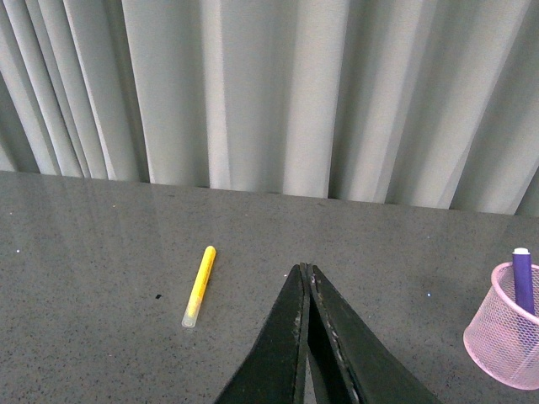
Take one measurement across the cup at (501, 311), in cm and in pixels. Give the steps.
Real size ≈ 11.9 cm
Endpoints: (501, 264), (501, 381)
Apparent size = 381 - 264 = 117 px
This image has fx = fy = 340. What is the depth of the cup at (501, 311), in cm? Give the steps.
Distance from the camera = focal length * real size / apparent size = 340 * 11.9 / 117 = 34.6 cm
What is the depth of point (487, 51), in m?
0.488
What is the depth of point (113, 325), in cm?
38.2
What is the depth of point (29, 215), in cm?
57.1
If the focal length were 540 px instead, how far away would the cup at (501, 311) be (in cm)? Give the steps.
Distance from the camera = focal length * real size / apparent size = 540 * 11.9 / 117 = 54.9 cm
